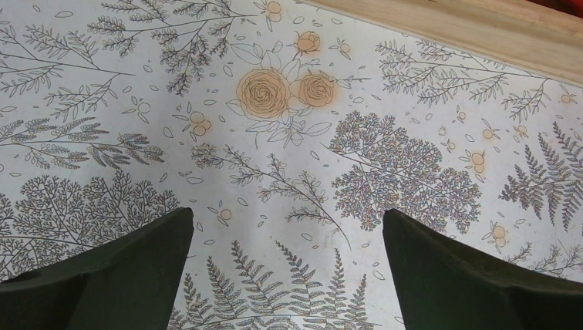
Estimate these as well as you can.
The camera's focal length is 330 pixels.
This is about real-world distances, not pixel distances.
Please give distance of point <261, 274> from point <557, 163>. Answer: 261 mm.
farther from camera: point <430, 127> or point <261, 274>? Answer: Point <430, 127>.
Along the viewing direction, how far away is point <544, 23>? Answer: 234 mm.
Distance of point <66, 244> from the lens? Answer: 210 mm.
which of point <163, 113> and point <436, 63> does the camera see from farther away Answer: Point <436, 63>.
